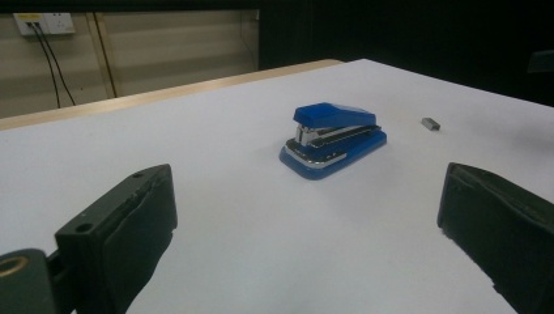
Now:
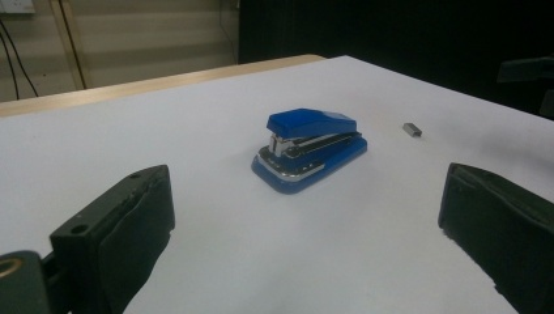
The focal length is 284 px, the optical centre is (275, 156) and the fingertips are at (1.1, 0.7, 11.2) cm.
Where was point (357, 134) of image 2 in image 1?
[376, 127]
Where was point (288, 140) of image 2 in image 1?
[313, 130]
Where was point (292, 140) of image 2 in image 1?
[316, 130]
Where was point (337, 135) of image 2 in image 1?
[358, 128]
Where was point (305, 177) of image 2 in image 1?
[328, 164]
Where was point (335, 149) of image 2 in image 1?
[356, 141]
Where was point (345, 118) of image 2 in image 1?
[365, 112]
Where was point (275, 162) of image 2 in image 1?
[301, 152]
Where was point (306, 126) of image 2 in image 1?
[329, 117]
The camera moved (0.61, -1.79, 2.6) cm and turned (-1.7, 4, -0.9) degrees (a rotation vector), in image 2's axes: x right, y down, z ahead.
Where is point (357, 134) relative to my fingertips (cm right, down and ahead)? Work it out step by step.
Same point in image 1: (376, 127)
Lens distortion: small
With the camera's turn undone = (376, 127) rotated by (1.7, -4, 0.9) degrees = (355, 121)
Disparity in y = 121 − 134 = -13 px
Pixels from centre = 121 − 156 = -35 px
Depth = (focal length × move down − pixels from centre × move ahead) / disparity = (284 × (-1.79) − (-35) × 2.6) / (-13) = (-508.36 − (-91)) / (-13) = -417.36 / (-13) = 32.1 cm
Right of the camera = (x − centre x) × depth / focal length = (357 − 275) × 32.1 / 284 = 9.3 cm
Down from the camera = (y − centre y) × depth / focal length = (134 − 156) × 32.1 / 284 = -2.5 cm
From the fingertips = (right, down, depth) − fingertips = (9.3, -2.5, 32.1) − (1.1, 0.7, 11.2) = (8.2, -3.2, 20.9) cm
Between the fingers? no
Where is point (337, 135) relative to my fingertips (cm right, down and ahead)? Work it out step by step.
Same point in image 1: (358, 128)
Lens distortion: small
With the camera's turn undone = (358, 128) rotated by (1.7, -4, 0.9) degrees = (338, 121)
Disparity in y = 121 − 135 = -14 px
Pixels from centre = 121 − 156 = -35 px
Depth = (focal length × move down − pixels from centre × move ahead) / disparity = (284 × (-1.79) − (-35) × 2.6) / (-14) = (-508.36 − (-91)) / (-14) = -417.36 / (-14) = 29.8 cm
Right of the camera = (x − centre x) × depth / focal length = (337 − 275) × 29.8 / 284 = 6.5 cm
Down from the camera = (y − centre y) × depth / focal length = (135 − 156) × 29.8 / 284 = -2.2 cm
From the fingertips = (right, down, depth) − fingertips = (6.5, -2.2, 29.8) − (1.1, 0.7, 11.2) = (5.4, -2.9, 18.6) cm
Between the fingers? no
